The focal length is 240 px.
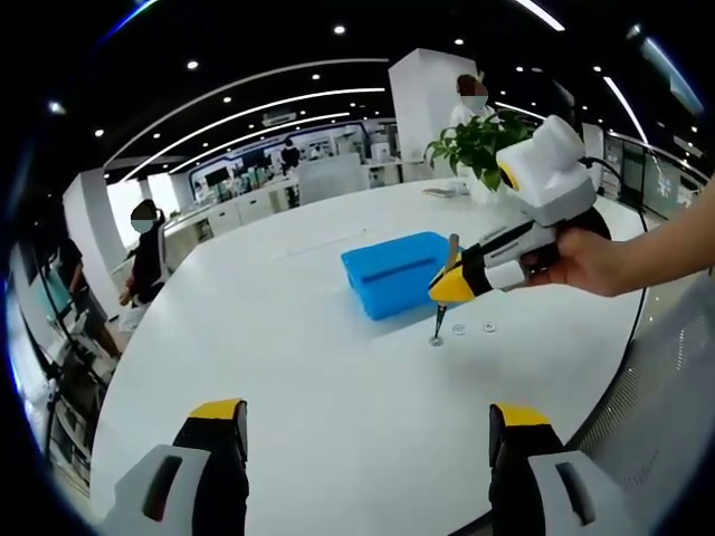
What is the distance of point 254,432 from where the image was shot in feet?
0.63

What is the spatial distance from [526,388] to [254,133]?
6.18 metres

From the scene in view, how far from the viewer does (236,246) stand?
0.71 m

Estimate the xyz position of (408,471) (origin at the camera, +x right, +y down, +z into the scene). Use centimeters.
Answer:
(3.2, 15.0, 14.9)

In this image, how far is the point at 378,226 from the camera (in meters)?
0.61

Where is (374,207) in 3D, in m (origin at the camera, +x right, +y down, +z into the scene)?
(0.020, -0.284, 0.782)

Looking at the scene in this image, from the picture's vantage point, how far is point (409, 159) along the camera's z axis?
3020 mm

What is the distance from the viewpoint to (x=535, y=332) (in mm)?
240

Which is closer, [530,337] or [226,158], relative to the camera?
[530,337]

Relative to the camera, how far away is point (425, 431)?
7.03 inches

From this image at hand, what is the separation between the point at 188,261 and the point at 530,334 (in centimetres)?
102.6

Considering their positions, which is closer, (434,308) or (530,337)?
(530,337)

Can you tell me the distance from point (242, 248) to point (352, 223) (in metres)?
0.36

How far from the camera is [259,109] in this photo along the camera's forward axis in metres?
3.58

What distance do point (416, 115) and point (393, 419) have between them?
137.97 inches

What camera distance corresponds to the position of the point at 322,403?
0.22 m

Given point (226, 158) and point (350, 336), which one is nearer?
point (350, 336)

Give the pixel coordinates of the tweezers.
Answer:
[439,315]
